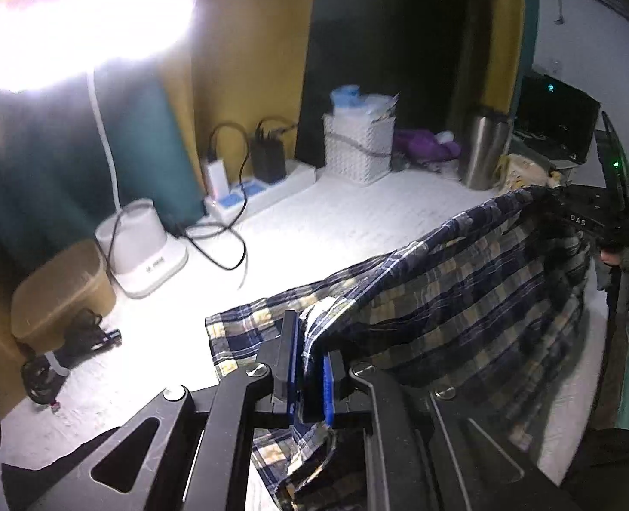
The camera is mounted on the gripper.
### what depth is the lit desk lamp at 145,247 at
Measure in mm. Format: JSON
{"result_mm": 293}

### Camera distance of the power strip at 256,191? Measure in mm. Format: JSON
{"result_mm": 394}

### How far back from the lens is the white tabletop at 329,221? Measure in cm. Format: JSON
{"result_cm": 37.9}

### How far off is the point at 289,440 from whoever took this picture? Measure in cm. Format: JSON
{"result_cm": 16.7}

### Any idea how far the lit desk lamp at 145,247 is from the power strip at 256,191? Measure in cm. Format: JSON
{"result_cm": 18.8}

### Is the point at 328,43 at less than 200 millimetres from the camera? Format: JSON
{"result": false}

